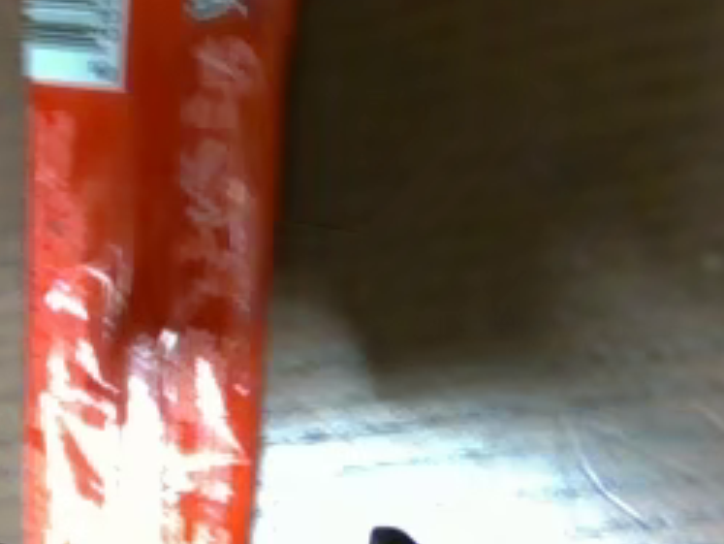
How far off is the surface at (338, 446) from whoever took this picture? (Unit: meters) About 0.121 m.
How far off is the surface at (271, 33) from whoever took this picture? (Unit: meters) About 0.102 m.
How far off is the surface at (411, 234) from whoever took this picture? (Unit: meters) About 0.114 m.
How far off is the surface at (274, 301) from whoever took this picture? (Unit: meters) About 0.117 m.
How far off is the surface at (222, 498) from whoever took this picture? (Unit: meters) About 0.112 m.
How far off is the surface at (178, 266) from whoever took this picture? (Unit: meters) About 0.102 m.
